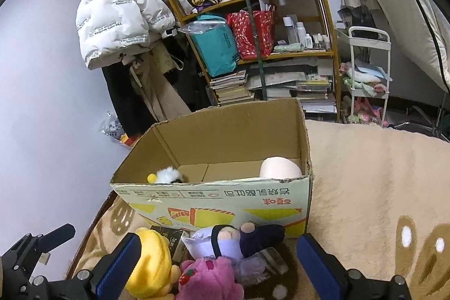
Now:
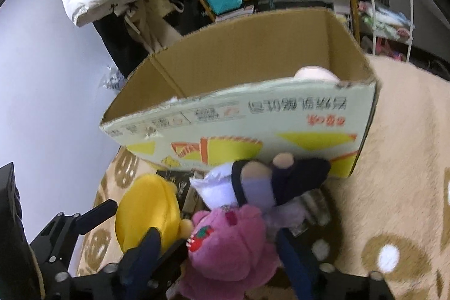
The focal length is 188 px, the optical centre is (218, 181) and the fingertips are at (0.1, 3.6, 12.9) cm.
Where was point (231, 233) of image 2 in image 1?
[209, 274]
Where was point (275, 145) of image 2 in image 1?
[243, 216]
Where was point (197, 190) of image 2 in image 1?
[185, 244]
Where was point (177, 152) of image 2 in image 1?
[171, 214]
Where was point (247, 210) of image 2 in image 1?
[220, 260]
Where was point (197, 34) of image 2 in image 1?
[193, 114]
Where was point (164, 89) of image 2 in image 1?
[162, 157]
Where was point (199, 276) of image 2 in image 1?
out of view
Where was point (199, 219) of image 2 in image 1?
[186, 265]
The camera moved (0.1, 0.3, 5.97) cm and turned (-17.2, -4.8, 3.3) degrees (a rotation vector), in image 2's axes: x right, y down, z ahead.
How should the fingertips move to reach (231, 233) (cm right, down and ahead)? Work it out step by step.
Match in image 1: (209, 274)
Lens distortion: too large to triangulate
Estimated depth ≈ 10.2 cm
Right of the camera = (x - centre x) × depth / focal length = (231 - 218) × 10.2 / 188 = 0.7 cm
Down from the camera = (y - centre y) × depth / focal length = (233 - 181) × 10.2 / 188 = 2.8 cm
Offset = (right, down, depth) - fingertips = (0.7, 2.8, 10.2) - (0.1, 3.6, 12.9) = (0.6, -0.8, -2.7) cm
Is that point where the fingertips would close? maybe
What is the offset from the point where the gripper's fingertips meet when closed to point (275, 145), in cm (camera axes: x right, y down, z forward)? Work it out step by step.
Match in image 1: (243, 216)
Lens distortion: small
With the camera's turn undone = (243, 216) rotated by (17.2, 4.8, -3.3) degrees = (259, 157)
Disparity in x = 259 - 275 = -16 px
Pixels from centre = 259 - 218 = 41 px
Depth = (focal length × move right - pixels from centre × move ahead) / disparity = (188 × 0.1 - 41 × 5.97) / (-16) = (18.8 - 244.77) / (-16) = -225.97 / (-16) = 14.1 cm
Right of the camera ≈ 4.5 cm
Down from the camera ≈ -2.8 cm
Offset = (right, down, depth) - fingertips = (4.5, -2.8, 14.1) - (0.1, 3.6, 12.9) = (4.4, -6.4, 1.2) cm
Is that point where the fingertips would close? no
